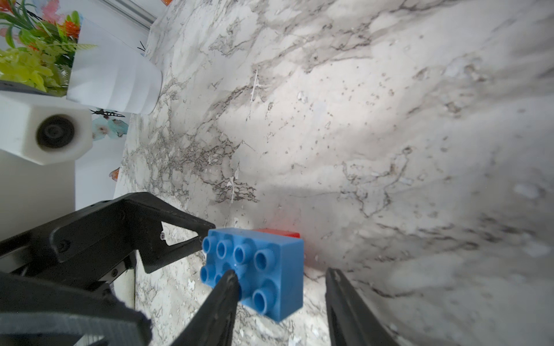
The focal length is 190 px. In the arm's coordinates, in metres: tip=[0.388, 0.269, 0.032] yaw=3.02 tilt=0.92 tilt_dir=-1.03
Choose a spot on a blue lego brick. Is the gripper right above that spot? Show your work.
Blue lego brick: at (263, 269)
Where the gripper would land: (279, 282)
Error right in the image ~ 0.003 m
Error up in the image ~ 0.008 m
Image right, in the arm's axes = (cos(yaw), sin(yaw)) = (cos(3.02), sin(3.02)) = (-0.993, 0.121)
Image up, in the arm's axes = (-sin(yaw), cos(yaw)) = (-0.121, -0.993)
Move = error right * image right + error up * image up = 0.003 * (-0.993, 0.121) + 0.008 * (-0.121, -0.993) = (-0.004, -0.008) m
Target = tip + move = (0.388, 0.269) + (-0.004, -0.008) = (0.384, 0.261) m
Length of the move = sqrt((-0.004)**2 + (-0.008)**2) = 0.009 m
Lined up (within 0.02 m)? 0.009 < 0.02, so yes
